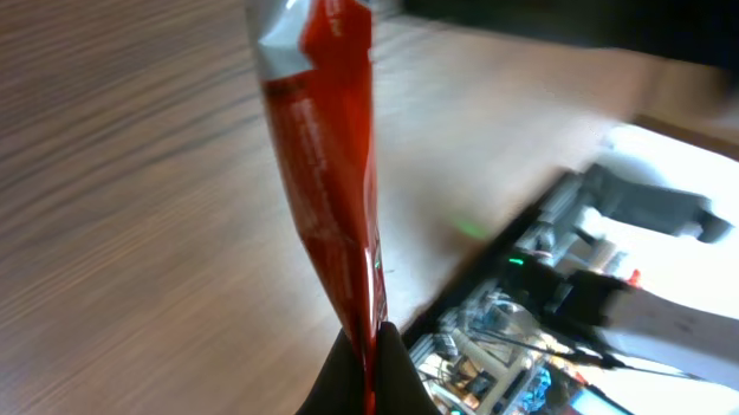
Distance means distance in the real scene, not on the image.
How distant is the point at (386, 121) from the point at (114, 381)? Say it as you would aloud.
twenty centimetres
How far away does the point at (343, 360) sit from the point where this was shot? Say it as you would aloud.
seven centimetres
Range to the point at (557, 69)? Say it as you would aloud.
thirty-eight centimetres
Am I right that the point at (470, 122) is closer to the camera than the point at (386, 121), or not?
nope
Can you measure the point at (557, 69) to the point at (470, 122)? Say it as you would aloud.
fourteen centimetres
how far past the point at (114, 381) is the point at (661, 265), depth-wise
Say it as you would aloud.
two hundred twenty-four centimetres
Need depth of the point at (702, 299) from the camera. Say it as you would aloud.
two hundred thirty-one centimetres
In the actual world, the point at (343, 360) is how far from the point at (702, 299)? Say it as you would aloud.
three hundred nine centimetres
